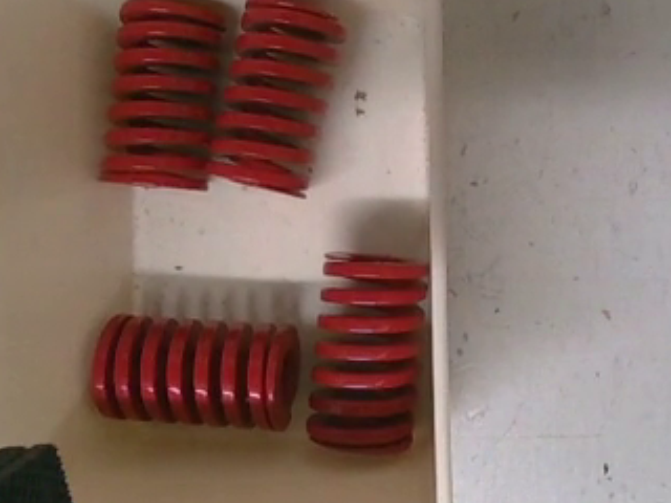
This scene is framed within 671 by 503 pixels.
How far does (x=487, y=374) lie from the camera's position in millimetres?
243

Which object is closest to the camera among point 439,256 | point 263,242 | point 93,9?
point 439,256

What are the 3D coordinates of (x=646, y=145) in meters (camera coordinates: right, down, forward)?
(0.093, -0.031, 0.232)

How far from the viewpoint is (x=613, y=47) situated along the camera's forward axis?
0.762 feet

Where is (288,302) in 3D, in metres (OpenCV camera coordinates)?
(-0.014, 0.015, 0.252)

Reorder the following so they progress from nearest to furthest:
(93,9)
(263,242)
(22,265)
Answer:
(22,265) < (93,9) < (263,242)

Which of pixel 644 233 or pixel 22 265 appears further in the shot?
pixel 644 233

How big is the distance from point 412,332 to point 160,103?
0.304 ft

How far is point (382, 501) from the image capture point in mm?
197

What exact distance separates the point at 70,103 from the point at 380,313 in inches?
3.95

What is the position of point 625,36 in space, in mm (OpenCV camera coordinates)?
(87, -64, 231)

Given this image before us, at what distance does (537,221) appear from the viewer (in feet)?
0.782

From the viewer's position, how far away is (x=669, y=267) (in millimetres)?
232

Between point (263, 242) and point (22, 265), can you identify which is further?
point (263, 242)

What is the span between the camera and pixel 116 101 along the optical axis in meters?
0.237

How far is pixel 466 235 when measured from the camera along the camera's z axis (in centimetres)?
24.2

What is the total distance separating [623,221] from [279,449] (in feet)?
0.389

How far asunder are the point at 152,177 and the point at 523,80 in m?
0.110

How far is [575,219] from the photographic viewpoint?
236 millimetres

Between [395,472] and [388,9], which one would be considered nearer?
[395,472]

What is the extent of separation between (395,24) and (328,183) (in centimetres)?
5.2

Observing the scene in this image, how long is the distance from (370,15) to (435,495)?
0.140m

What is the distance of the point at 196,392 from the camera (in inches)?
9.00
